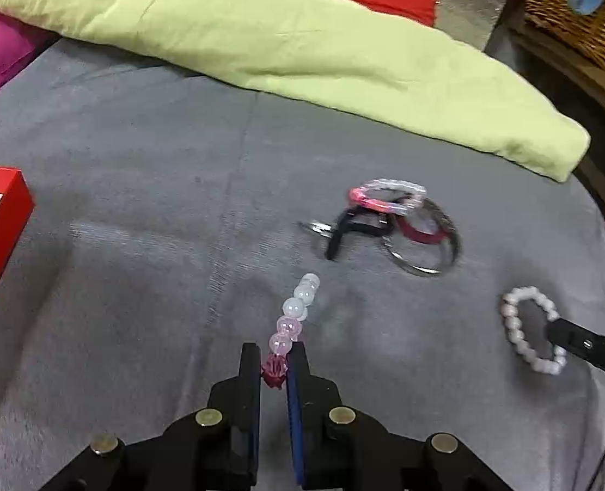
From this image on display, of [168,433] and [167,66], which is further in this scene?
[167,66]

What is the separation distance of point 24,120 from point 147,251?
0.21 m

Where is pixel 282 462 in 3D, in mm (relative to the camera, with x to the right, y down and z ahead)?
(-6, 89, 117)

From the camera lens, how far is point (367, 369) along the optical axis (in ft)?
0.51

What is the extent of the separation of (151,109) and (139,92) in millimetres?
38

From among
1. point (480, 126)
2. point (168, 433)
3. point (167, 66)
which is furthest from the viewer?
point (480, 126)

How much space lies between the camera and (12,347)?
10.9 centimetres

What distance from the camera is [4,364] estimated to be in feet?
0.34

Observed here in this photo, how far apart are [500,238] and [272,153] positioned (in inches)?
8.16

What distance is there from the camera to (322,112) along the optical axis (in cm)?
31.3

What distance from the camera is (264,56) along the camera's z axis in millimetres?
287

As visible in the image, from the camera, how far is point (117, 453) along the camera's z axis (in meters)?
0.06

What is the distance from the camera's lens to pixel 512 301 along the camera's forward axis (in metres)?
0.21

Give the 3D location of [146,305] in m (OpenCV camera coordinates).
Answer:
(-0.075, 0.029, 0.147)

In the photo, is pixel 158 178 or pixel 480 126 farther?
pixel 480 126

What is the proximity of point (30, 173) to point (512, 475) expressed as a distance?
1.205 feet

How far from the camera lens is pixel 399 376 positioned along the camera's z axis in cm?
15.6

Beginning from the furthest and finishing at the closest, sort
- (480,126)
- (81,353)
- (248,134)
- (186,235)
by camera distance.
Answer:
1. (480,126)
2. (248,134)
3. (186,235)
4. (81,353)

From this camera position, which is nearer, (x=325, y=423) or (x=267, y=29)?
(x=325, y=423)

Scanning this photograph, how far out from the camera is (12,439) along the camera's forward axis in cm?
8.4

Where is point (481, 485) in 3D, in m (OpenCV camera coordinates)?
(0.039, 0.048, 0.049)

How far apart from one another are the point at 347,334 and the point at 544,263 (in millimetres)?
233

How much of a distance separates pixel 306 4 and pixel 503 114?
274 millimetres
